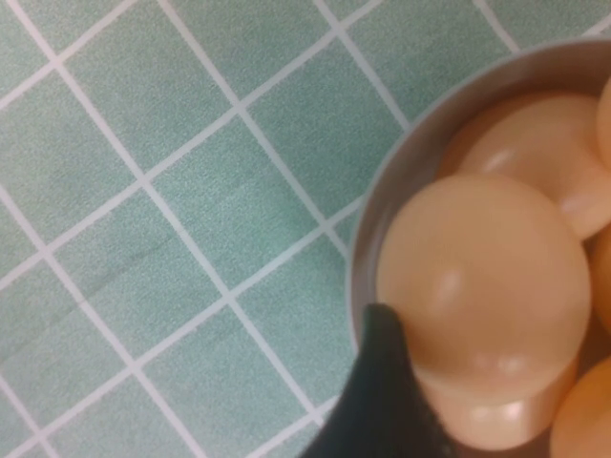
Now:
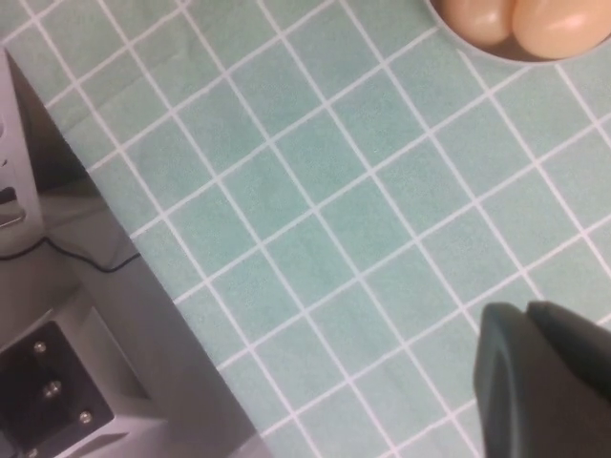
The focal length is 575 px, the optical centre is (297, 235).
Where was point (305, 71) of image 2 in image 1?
[178, 426]
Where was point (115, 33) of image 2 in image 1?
out of view
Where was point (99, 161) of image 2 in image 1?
out of view
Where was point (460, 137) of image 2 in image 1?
out of view
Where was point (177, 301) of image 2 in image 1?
out of view
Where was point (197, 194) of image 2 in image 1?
out of view
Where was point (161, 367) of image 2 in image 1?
out of view
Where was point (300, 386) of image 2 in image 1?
out of view
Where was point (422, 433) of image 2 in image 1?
out of view
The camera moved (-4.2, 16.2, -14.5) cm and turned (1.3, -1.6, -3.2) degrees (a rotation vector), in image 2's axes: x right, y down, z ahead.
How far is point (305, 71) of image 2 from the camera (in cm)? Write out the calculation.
Same point in image 1: (178, 426)
Lens distortion: small
Corrected for the turn = (178, 426) rotated by (-1.3, 1.6, 3.2) degrees = (183, 433)
Parallax in y = 433 - 71 = 362 px
Pixels from centre = 433 - 235 = 198 px
Depth = (focal length × move down - pixels from centre × move ahead) / parallax = (575 × 16.2 - 198 × (-14.5)) / 362 = (9315 - (-2871)) / 362 = 12186 / 362 = 33.7 cm
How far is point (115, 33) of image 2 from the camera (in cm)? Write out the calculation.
Same point in image 1: out of view, so can't triangulate
Depth ≈ 34.9 cm
